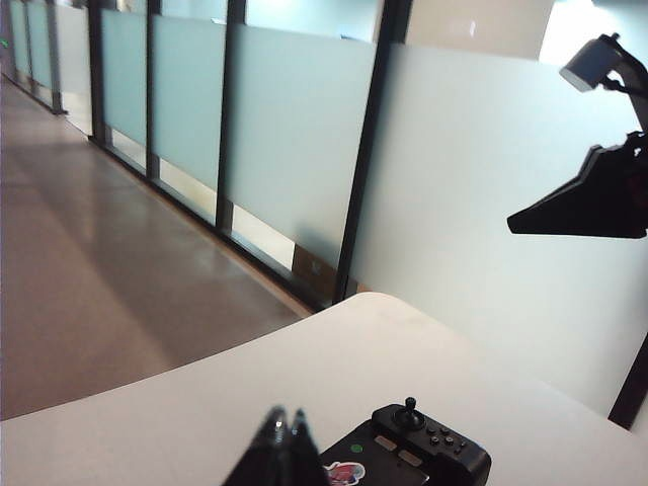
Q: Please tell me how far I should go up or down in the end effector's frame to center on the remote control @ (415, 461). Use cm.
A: down 26.6
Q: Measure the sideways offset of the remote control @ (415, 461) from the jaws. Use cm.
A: right 7.7
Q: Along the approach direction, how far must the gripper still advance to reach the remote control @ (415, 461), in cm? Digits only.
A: 18.6
